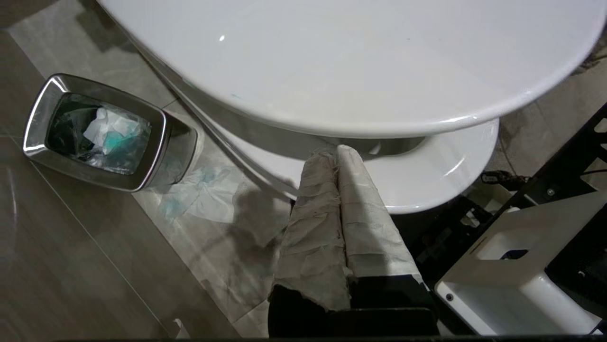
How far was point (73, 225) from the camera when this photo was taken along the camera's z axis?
608 mm

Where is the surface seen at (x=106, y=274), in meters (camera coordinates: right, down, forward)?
(-0.402, 0.205, 0.617)

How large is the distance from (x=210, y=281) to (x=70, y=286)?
15.40 inches

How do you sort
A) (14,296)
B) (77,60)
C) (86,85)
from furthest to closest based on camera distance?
(77,60) > (86,85) > (14,296)

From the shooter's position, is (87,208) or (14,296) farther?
(87,208)

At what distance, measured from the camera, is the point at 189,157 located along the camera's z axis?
87.2cm

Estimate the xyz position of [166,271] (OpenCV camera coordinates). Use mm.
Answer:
(-380, 268, 838)

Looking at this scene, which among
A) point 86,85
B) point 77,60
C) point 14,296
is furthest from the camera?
point 77,60

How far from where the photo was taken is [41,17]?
788 millimetres

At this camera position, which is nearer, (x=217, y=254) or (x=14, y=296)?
(x=14, y=296)

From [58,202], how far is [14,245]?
6.06 inches

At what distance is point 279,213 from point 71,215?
482mm

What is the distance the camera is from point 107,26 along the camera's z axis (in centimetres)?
81.2

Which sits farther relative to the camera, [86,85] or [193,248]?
[193,248]

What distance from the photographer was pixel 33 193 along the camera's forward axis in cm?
55.9

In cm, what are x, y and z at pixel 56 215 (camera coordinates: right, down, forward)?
(-47.5, 8.0, 58.2)

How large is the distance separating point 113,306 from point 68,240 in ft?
0.49

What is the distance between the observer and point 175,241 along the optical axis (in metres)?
0.86

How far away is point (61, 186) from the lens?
0.64 metres

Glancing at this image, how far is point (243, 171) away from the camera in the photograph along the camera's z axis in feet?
2.87

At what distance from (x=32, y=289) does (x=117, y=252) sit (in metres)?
0.24

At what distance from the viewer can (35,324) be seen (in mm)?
429

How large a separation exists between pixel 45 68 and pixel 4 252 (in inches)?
22.49
